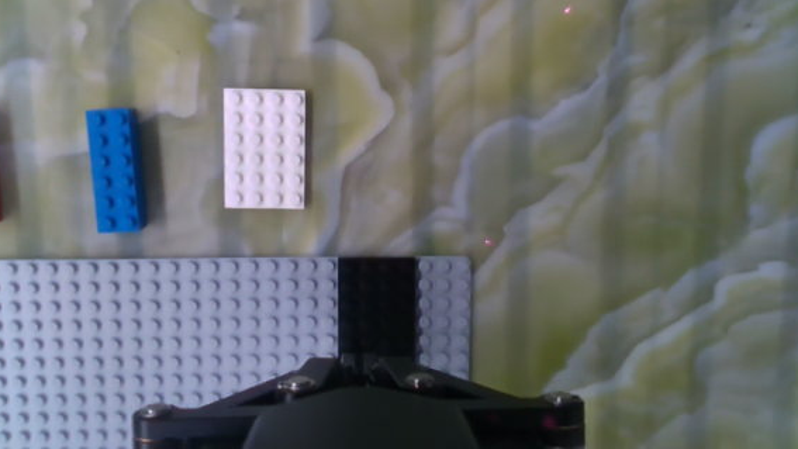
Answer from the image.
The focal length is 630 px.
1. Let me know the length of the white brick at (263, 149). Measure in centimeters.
Approximately 4.7cm.
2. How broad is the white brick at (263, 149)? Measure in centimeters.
It measures about 3.2cm.
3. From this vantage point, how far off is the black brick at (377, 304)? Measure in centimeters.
26.3cm.
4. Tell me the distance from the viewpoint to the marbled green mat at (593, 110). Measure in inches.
It's about 10.2in away.
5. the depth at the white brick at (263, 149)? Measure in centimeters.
About 25.4cm.
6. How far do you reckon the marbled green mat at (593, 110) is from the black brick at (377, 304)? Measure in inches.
It's about 4.7in.
